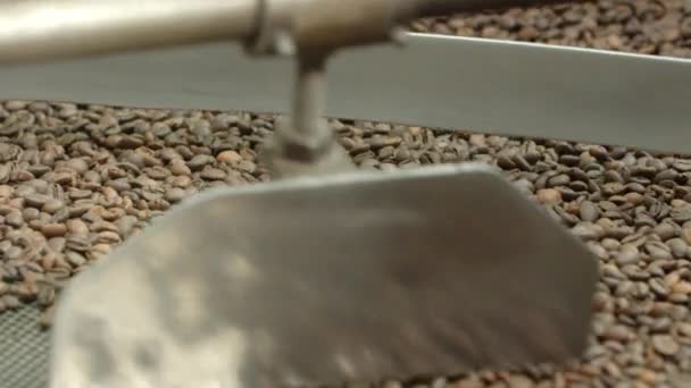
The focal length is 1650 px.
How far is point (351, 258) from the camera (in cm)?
66.6
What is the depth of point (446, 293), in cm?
69.1
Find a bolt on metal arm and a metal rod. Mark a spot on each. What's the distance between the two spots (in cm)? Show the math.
Bolt on metal arm: at (306, 128), depth: about 64.2 cm
Metal rod: at (310, 98), depth: about 63.8 cm
Gap in the image plane: about 1.2 cm
Depth gap = 64.2 - 63.8 = 0.4 cm
Distance = sqrt(gap in the image plane^2 + depth gap^2) = sqrt(1.2^2 + 0.4^2) = 1.3 cm
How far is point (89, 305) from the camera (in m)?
0.640
